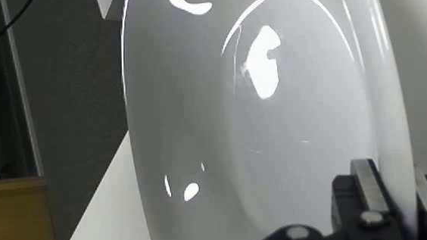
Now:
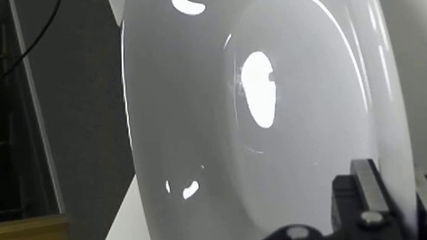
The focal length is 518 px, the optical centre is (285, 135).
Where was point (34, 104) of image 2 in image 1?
[14, 64]
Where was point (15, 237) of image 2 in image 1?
out of view
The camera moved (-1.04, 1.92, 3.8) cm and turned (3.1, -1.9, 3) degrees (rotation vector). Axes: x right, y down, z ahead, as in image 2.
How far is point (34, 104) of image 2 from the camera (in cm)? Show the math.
In image 1: (14, 64)
Lens distortion: small
Corrected for the turn = (14, 64) rotated by (-3.1, 1.9, -3) degrees = (34, 107)
Shift in y = 107 - 104 = 3 px, too small to triangulate
Depth: about 440.2 cm
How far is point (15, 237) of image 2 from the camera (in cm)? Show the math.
In image 1: out of view, so can't triangulate
Depth: about 347.9 cm
